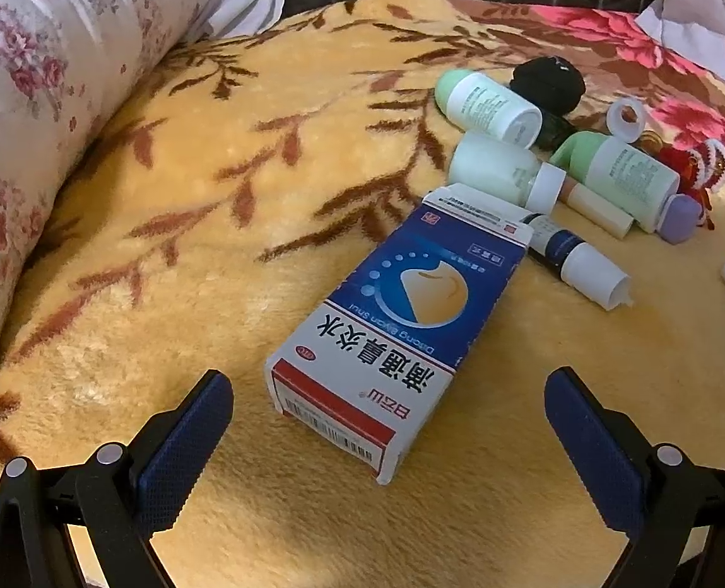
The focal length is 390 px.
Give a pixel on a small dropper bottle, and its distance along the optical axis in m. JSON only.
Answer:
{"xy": [578, 262], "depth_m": 0.158}

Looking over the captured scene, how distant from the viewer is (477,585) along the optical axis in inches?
3.97

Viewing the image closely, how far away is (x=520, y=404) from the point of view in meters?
0.134

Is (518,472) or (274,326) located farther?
(274,326)

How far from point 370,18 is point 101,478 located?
1.864 feet

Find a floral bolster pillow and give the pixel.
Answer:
[10, 111]

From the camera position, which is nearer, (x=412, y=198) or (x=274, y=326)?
(x=274, y=326)

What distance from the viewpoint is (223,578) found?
0.104 m

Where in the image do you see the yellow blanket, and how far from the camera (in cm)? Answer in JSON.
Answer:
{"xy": [199, 236], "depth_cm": 21.5}

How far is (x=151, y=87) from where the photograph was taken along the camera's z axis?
1.133 ft

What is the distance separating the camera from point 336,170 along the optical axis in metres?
0.249

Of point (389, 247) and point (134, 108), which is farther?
point (134, 108)

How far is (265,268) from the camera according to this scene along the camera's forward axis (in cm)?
19.2

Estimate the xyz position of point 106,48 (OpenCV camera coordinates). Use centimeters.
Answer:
(-22.7, -20.4, 23.0)

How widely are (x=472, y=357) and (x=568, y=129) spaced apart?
8.01 inches

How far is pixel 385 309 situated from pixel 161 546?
125 mm

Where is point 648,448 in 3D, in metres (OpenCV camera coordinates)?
(0.061, 0.035, 0.062)

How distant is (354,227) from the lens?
215 millimetres

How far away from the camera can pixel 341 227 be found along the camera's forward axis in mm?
216

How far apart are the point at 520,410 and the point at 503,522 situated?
43 millimetres
